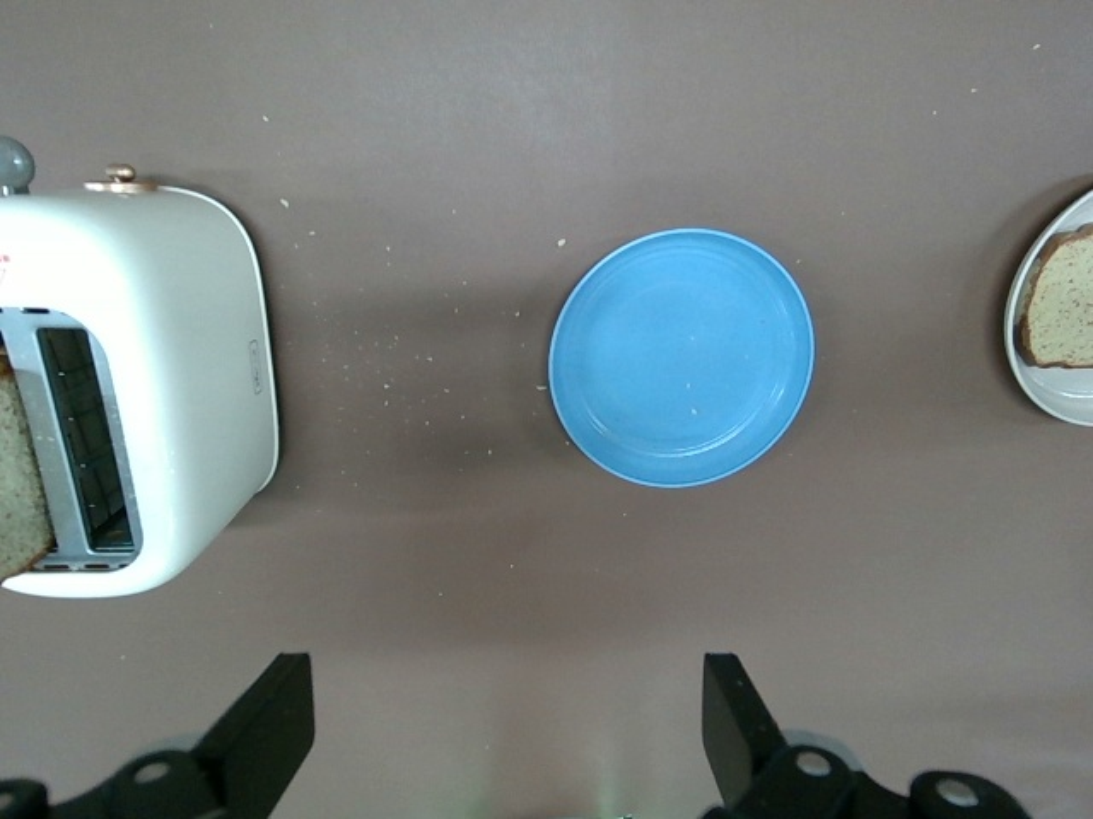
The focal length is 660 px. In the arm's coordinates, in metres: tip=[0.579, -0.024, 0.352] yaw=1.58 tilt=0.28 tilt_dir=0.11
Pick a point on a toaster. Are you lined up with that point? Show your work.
Toaster: at (173, 377)
Spot straight below the gripper: (522, 327)
Error right in the image ≈ -0.185 m
Error up in the image ≈ 0.014 m, after correcting for the viewing angle (in raw pixels, the point is below the landing spot)
Image right, in the arm's axes = (cos(yaw), sin(yaw)) = (cos(1.58), sin(1.58)) = (-0.009, 1.000)
Image up, in the arm's axes = (-sin(yaw), cos(yaw)) = (-1.000, -0.009)
Move = error right * image right + error up * image up = -0.185 * (-0.009, 1.000) + 0.014 * (-1.000, -0.009) = (-0.012, -0.185) m
Target = tip + move = (0.579, -0.024) + (-0.012, -0.185) = (0.567, -0.209) m
Distance to move = sqrt((-0.012)^2 + (-0.185)^2) = 0.185 m
Lined up (within 0.02 m)? 0.185 >= 0.02, so no
